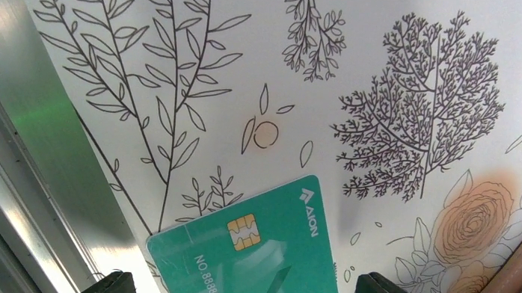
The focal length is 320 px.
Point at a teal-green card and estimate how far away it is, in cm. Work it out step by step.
Pixel: (244, 261)
Opposite edges: (169, 291), (332, 263)
Span in pixels = √((332 − 169)² + (291 − 263)²) = 165 px
Actual span ≈ 5.6 cm
Depth = focal length × actual span / span in pixels = 320 × 5.6 / 165 = 10.9 cm
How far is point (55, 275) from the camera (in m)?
0.096
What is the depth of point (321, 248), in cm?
11.0
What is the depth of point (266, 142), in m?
0.090
